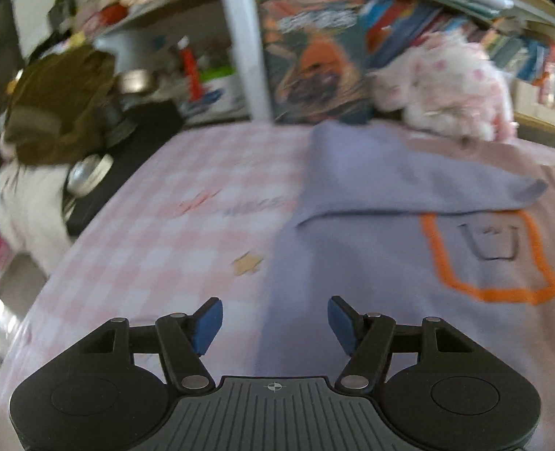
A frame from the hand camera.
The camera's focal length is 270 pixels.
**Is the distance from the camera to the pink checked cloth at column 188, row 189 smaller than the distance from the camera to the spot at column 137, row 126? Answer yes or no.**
Yes

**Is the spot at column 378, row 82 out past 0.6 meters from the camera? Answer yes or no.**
No

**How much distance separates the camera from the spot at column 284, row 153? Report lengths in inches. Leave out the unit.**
14.6

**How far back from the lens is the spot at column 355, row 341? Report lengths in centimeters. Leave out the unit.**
9.0

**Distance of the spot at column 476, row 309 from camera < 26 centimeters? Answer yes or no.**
Yes

